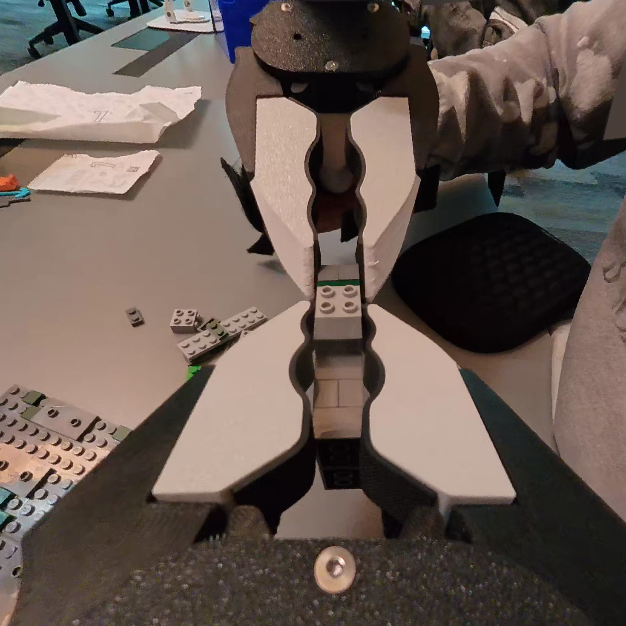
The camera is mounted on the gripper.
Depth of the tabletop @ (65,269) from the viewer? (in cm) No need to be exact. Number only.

31

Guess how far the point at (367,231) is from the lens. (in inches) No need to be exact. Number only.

5

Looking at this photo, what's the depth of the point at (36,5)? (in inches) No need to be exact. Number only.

154

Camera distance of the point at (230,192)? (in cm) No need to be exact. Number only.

40

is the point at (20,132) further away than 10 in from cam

yep

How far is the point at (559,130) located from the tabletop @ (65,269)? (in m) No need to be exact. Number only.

0.44

